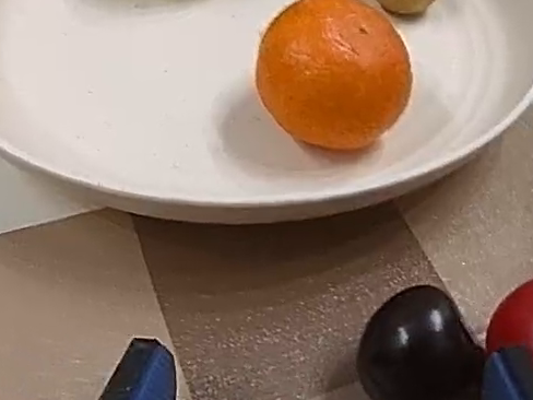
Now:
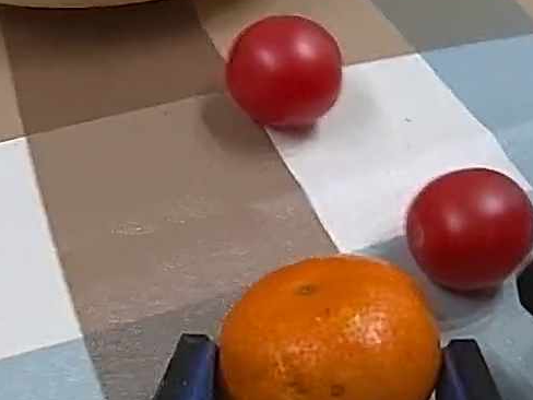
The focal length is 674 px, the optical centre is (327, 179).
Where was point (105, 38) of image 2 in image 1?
[283, 253]
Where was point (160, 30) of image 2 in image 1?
[353, 235]
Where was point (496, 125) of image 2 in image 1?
out of view
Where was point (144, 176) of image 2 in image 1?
out of view
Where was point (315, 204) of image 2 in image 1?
out of view
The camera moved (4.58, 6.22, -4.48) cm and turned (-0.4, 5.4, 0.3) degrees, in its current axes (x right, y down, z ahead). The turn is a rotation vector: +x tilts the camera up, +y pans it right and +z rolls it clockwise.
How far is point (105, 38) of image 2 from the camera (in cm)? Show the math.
Match in image 1: (283, 253)
Lens distortion: too large to triangulate
Depth by eye ≈ 20.5 cm
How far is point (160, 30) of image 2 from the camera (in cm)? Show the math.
Match in image 1: (353, 235)
Lens distortion: too large to triangulate
Depth by eye ≈ 21.3 cm
